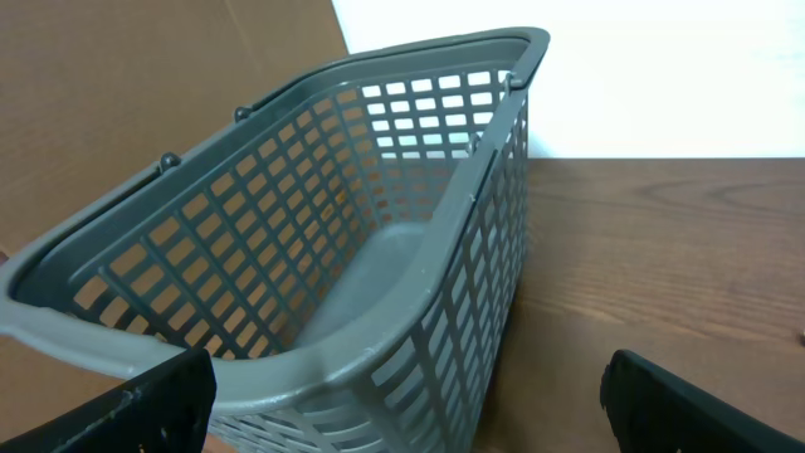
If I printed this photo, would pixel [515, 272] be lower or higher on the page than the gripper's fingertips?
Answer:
In the photo, pixel [515, 272] appears higher than the gripper's fingertips.
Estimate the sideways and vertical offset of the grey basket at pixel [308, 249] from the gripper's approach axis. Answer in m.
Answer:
Shift 0.115 m left and 0.167 m down.
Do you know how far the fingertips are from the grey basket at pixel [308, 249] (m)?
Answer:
Distance is 0.409 m.
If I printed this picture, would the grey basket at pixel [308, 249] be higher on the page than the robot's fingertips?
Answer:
Yes.
